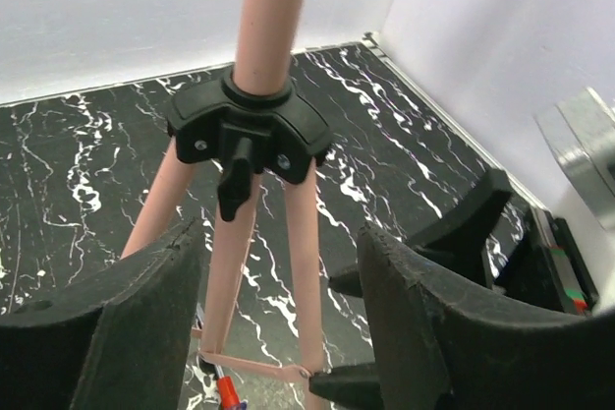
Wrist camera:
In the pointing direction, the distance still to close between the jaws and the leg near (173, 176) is 26 millimetres.
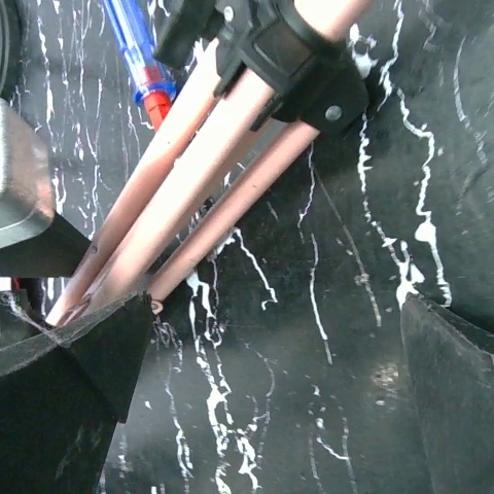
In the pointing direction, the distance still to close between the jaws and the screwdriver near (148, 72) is 150 millimetres.
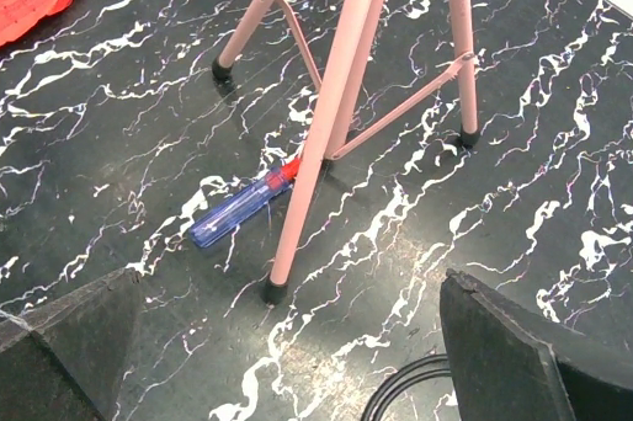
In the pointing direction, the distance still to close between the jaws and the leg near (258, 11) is 298 millimetres.
